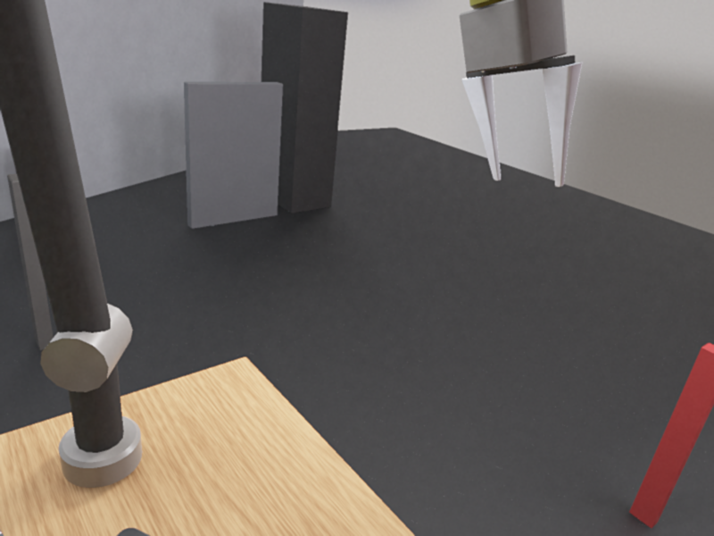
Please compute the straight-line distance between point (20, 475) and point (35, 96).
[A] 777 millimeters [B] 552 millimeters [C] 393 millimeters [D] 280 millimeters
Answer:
C
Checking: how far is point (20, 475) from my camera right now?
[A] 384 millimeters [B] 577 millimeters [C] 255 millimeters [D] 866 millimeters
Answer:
B
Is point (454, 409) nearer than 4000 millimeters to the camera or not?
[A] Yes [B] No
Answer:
A
